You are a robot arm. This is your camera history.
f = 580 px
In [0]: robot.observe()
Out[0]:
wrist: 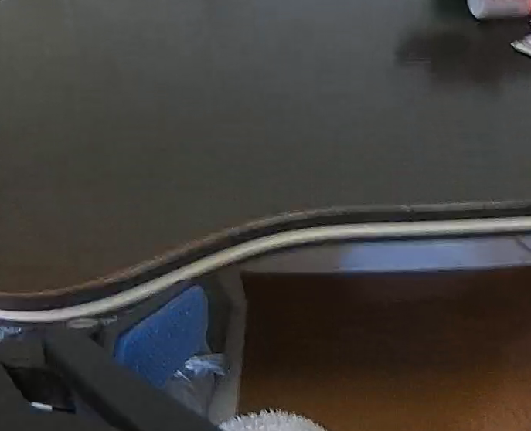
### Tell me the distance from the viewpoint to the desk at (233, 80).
25.0 cm

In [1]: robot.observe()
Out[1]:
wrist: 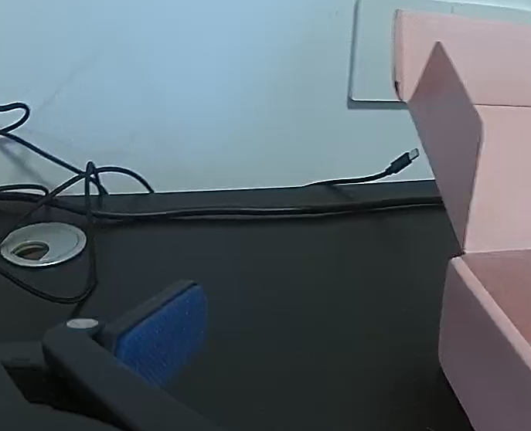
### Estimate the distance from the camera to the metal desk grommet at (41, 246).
35.1 cm

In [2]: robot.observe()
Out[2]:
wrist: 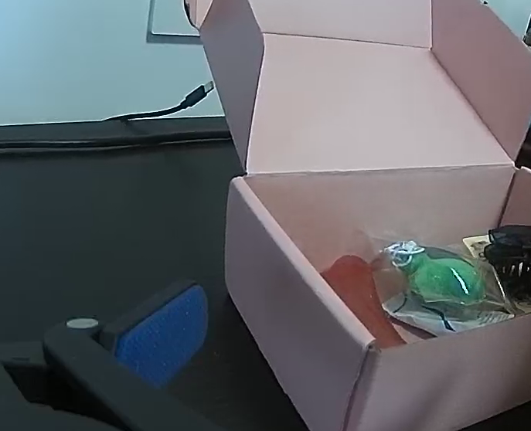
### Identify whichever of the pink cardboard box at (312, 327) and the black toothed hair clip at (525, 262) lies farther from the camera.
The black toothed hair clip

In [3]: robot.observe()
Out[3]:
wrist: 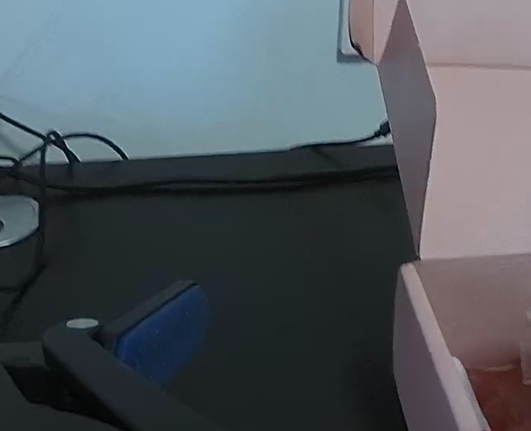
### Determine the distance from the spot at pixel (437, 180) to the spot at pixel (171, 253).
15.6 cm

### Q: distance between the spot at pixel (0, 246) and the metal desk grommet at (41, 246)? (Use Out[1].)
2.9 cm

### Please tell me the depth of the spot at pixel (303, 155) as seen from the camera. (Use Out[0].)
20.3 cm

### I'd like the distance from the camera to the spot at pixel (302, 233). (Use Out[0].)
18.2 cm

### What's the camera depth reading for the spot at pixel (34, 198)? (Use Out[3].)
35.8 cm

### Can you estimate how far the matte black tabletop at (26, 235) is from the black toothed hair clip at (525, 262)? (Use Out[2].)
25.1 cm

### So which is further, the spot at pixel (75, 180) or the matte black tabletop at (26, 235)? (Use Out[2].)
The spot at pixel (75, 180)

